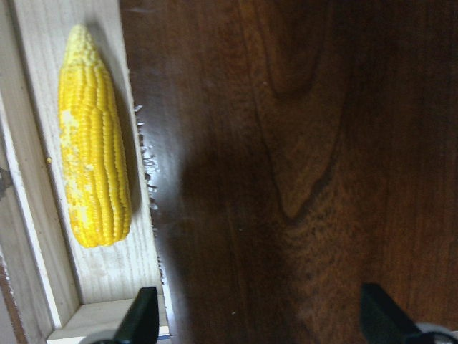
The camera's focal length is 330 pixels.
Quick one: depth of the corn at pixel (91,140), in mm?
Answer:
261
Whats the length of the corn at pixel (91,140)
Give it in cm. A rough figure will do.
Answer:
18
